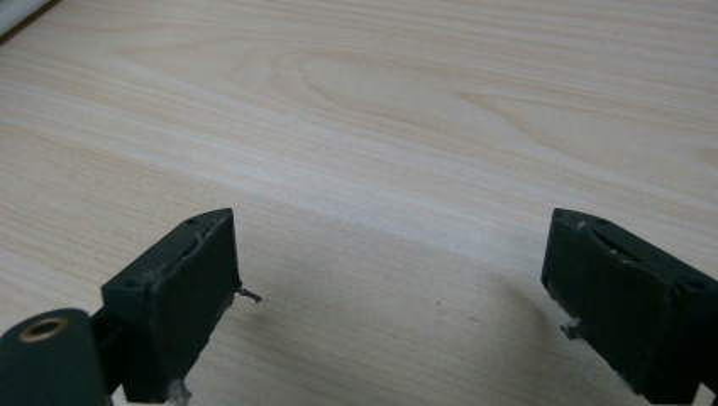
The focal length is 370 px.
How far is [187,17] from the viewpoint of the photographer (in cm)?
18.5

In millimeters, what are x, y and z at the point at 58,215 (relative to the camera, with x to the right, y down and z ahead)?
(-103, 4, 126)

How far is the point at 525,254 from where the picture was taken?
11.2 cm

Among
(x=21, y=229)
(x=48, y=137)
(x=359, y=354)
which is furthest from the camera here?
(x=48, y=137)

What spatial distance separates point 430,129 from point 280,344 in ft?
0.30

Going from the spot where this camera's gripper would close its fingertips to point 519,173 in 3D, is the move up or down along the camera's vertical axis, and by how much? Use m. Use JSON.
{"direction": "up", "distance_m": 0.019}

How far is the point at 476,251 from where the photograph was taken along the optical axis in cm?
11.3

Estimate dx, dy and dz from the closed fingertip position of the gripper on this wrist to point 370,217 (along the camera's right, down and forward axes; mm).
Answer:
(-5, -4, 8)

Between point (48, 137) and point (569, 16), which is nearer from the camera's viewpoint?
point (48, 137)

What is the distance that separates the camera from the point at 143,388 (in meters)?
0.06

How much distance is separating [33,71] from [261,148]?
12.3 centimetres

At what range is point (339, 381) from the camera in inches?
3.75

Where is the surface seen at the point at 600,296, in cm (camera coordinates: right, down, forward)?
(4.9, 1.9, 7.4)

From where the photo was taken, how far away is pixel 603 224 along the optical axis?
79 mm

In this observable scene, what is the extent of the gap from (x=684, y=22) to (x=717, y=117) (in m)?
0.06

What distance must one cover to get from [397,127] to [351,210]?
1.59 inches

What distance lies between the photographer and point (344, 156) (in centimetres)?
13.4

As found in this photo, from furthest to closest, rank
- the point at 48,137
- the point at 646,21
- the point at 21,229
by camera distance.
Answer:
the point at 646,21 > the point at 48,137 > the point at 21,229

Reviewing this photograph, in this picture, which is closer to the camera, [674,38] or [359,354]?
[359,354]

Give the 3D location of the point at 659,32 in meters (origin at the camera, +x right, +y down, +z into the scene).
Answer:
(0.135, -0.077, 0.164)

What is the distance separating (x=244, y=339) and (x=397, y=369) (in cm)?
4.3

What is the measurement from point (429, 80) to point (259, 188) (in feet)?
0.27

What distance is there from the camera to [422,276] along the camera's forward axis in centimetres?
10.9

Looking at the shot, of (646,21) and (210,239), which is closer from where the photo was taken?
(210,239)

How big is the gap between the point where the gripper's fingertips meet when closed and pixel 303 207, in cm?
3.0

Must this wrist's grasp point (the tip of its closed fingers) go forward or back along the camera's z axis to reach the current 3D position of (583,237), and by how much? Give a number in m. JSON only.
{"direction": "back", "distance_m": 0.035}

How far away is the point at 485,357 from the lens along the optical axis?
0.319 feet
